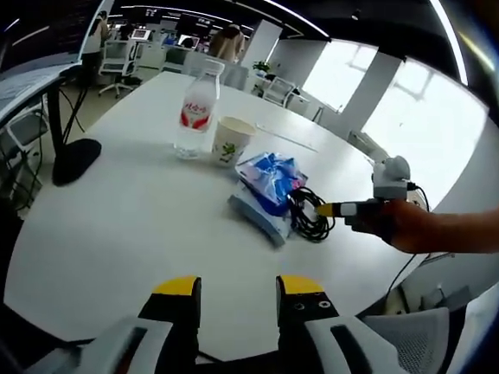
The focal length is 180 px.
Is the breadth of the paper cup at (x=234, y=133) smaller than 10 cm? yes
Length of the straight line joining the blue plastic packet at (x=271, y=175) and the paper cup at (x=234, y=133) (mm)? roughly 88 mm
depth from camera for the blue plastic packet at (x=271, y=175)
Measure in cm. Close to 28.1 cm.
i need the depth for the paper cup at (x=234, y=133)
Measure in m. The camera is 0.282 m from the paper cup at (x=234, y=133).
